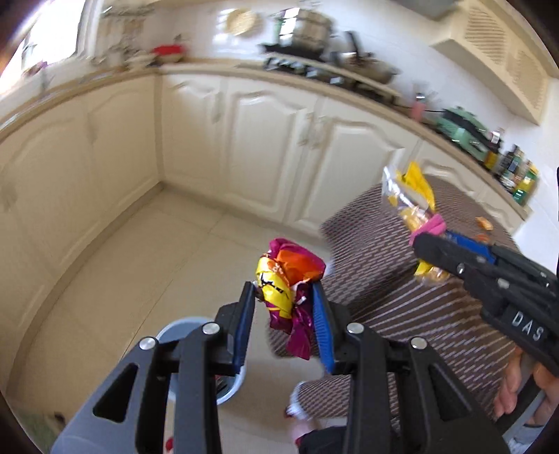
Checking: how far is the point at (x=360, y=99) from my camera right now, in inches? 24.3 in.
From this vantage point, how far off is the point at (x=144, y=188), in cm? 103.6 cm.
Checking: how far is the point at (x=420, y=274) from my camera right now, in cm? 12.5 cm.
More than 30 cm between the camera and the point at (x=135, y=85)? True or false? True.
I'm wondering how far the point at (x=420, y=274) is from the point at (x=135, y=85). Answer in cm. 114.8 cm.
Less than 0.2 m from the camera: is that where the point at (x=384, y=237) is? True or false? False.
